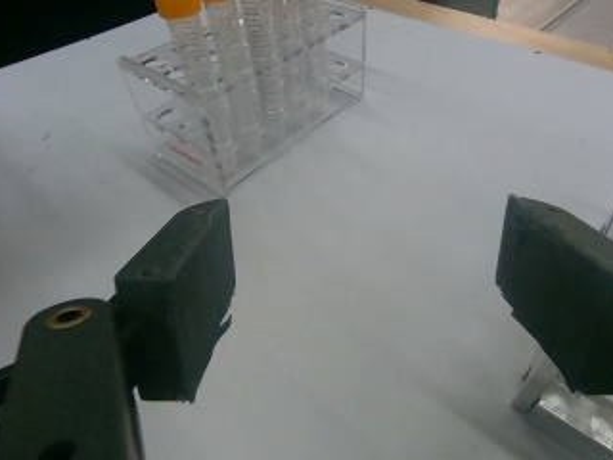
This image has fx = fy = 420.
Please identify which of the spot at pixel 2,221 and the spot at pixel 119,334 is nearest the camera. It's the spot at pixel 119,334.
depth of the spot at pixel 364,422 Maybe 17.8 cm.
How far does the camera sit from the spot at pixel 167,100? That's 28.5 cm.
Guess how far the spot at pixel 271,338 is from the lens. About 20.9 cm from the camera.
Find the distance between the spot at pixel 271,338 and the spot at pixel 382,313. Around 5.7 cm.
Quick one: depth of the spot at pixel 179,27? The camera is 21.5 cm from the spot at pixel 179,27.
